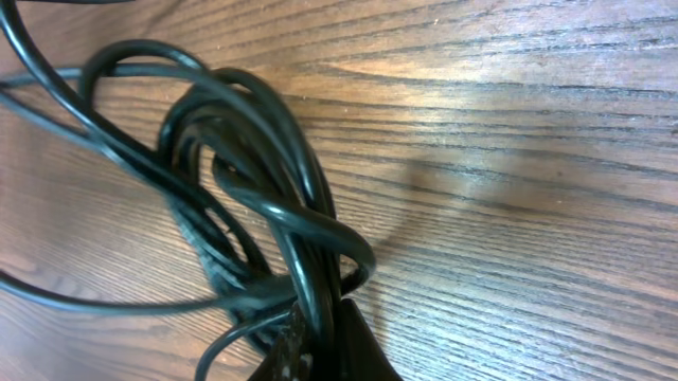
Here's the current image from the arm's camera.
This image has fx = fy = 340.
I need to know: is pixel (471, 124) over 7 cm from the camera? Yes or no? yes
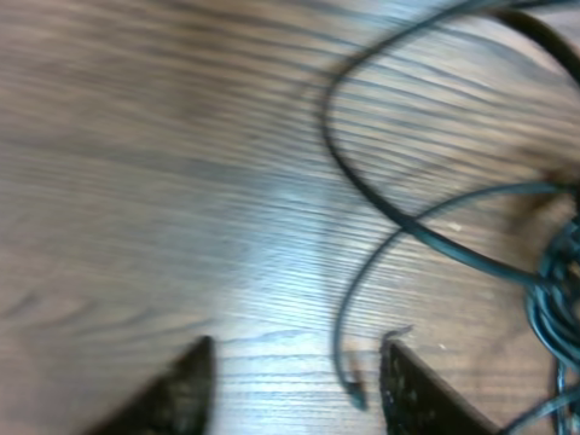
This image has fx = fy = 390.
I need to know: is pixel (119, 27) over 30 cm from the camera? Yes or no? no
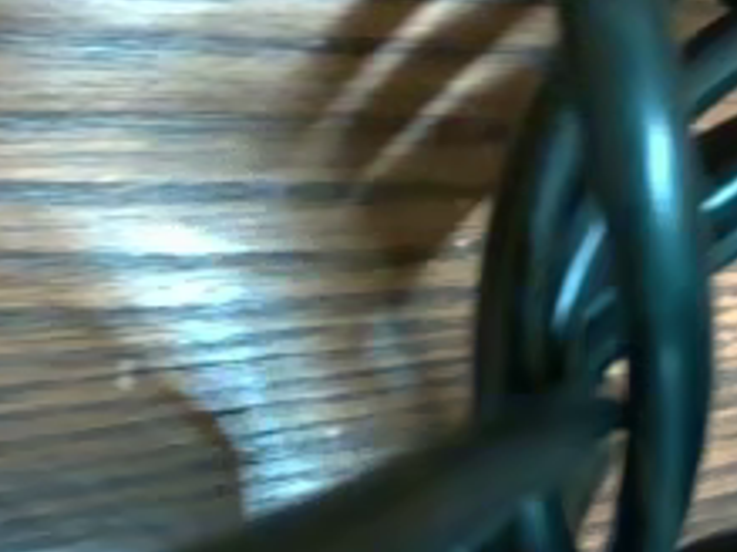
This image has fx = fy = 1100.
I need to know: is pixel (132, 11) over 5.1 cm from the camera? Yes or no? yes
